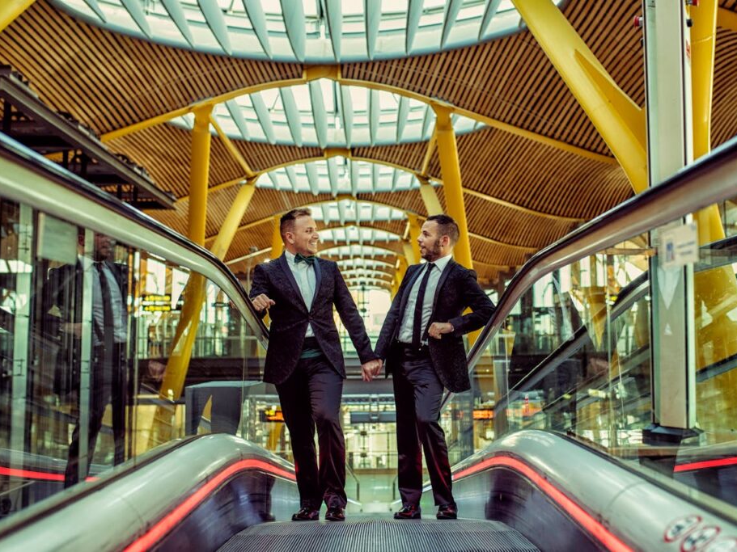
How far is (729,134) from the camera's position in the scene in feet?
63.4

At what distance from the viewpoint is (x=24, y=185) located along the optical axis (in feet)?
6.49

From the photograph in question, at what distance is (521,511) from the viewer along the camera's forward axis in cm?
362

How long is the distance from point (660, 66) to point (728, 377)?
8.60 feet

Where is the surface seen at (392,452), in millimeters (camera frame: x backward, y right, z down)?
(-32682, 1007, 7354)

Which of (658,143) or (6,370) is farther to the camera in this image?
(658,143)

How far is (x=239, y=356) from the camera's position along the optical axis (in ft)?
15.8

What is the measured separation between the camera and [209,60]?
1869 centimetres

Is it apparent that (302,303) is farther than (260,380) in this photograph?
No

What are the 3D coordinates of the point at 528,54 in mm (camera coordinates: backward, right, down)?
(-17683, 3600, -4983)

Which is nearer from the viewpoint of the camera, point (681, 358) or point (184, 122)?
point (681, 358)

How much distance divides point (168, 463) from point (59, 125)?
10215 mm

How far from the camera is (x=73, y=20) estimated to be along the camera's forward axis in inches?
637

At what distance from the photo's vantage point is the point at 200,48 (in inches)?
716

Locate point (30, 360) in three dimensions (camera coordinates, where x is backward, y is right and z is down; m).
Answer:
(-2.21, -0.95, 0.24)

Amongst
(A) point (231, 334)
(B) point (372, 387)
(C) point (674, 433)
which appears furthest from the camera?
(B) point (372, 387)

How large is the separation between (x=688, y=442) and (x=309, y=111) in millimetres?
23147

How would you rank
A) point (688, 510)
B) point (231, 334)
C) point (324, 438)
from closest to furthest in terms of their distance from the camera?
point (688, 510) → point (324, 438) → point (231, 334)

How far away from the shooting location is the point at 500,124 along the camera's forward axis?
2011cm

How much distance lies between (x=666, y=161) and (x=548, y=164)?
67.6ft

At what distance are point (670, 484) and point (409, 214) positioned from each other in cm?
3268

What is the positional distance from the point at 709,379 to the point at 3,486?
96.6 inches

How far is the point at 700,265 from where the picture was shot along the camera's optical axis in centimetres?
235
